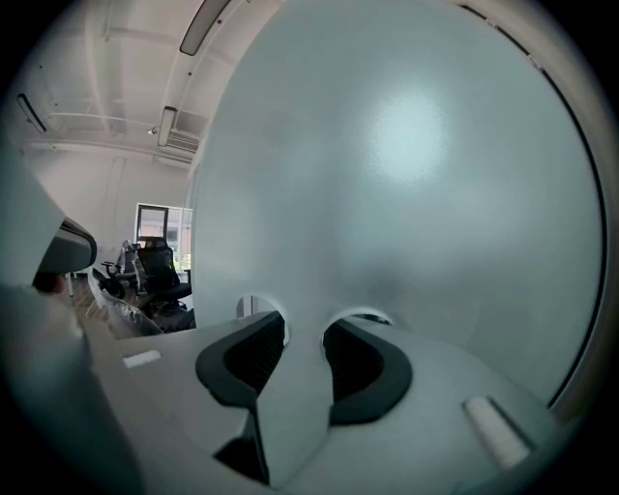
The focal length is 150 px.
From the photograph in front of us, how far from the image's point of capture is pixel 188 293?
1.241m

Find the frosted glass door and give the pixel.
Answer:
(415, 174)
